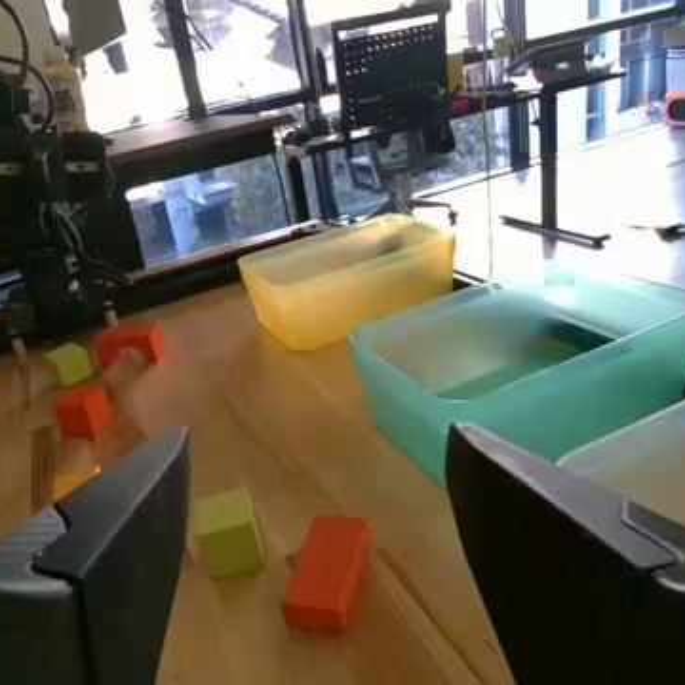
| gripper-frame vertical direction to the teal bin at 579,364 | Down |
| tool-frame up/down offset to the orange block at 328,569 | 15.0 centimeters down |
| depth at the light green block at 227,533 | 31.7 centimeters |
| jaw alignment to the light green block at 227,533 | 3.2 centimeters left and 14.6 centimeters down |
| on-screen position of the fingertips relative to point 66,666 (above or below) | Above |
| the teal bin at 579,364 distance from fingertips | 26.7 centimeters |
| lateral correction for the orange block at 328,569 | Right |
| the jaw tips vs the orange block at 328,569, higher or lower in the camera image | Higher |
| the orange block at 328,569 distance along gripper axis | 14.5 centimeters |
